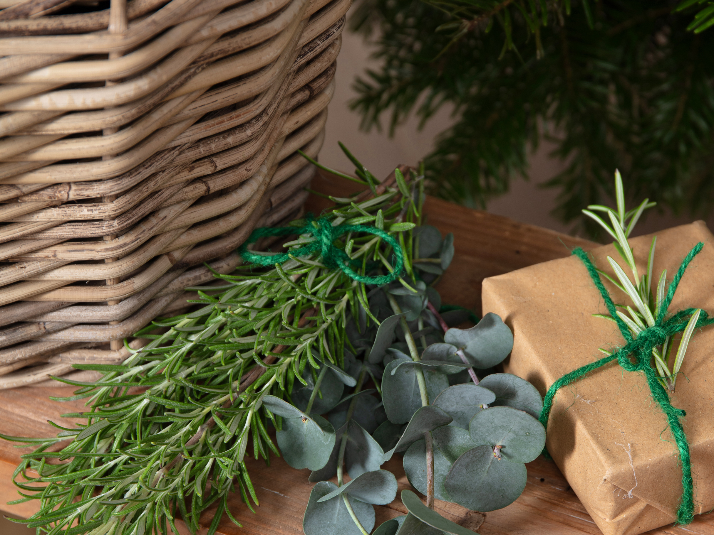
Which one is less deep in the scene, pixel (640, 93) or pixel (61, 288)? pixel (61, 288)
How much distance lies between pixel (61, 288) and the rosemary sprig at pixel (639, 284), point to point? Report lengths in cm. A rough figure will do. 24 cm
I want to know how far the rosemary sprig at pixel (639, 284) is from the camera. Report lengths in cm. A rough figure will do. 64 cm
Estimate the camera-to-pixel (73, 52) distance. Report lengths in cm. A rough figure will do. 53 cm
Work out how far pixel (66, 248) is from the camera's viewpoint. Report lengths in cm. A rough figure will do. 59 cm
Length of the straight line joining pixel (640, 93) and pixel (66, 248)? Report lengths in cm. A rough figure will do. 48 cm
